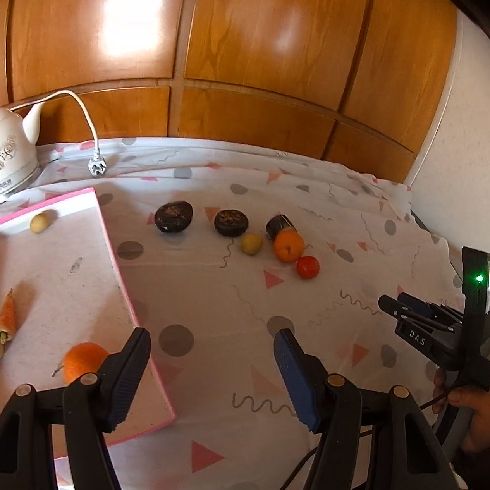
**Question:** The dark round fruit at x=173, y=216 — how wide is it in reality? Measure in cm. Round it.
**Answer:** 5 centimetres.

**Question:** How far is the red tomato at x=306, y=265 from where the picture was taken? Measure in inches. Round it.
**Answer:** 11 inches.

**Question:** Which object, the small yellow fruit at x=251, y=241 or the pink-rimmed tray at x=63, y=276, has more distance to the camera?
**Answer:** The small yellow fruit.

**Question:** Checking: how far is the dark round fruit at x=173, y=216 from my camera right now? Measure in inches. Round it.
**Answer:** 11 inches.

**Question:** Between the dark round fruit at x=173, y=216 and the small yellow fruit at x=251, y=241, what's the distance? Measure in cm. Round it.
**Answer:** 10 centimetres.

